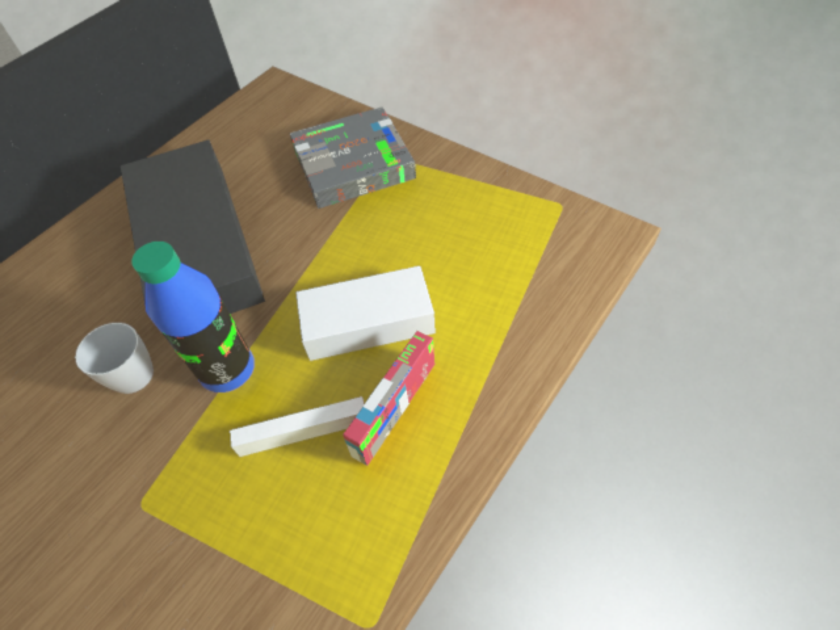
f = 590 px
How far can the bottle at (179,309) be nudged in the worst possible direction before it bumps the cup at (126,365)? 4 cm.
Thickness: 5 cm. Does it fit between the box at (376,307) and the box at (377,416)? Nope.
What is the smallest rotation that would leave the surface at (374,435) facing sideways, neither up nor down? 1 degree.
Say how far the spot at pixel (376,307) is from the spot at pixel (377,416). 12 cm.
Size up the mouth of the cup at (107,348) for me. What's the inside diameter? 5 cm.
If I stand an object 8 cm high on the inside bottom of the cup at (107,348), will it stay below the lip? Nope.
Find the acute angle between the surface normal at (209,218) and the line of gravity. 0 degrees.
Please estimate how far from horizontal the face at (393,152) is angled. 0 degrees.
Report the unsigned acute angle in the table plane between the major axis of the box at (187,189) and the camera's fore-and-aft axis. 18 degrees.
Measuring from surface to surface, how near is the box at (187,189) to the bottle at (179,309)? 3 cm.
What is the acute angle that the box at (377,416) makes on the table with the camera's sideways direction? 59 degrees.
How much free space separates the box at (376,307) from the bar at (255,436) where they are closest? 6 cm.
